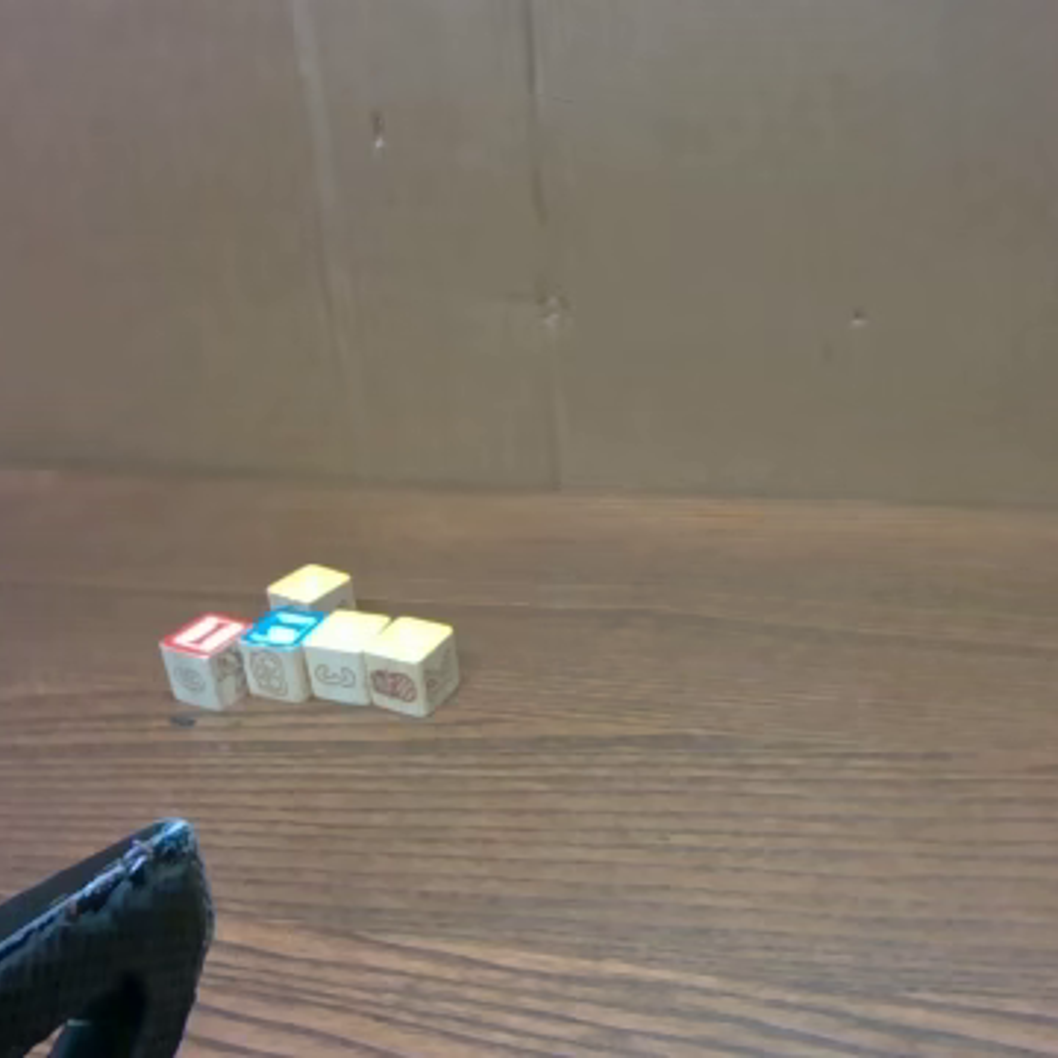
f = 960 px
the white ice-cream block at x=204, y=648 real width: 3 centimetres
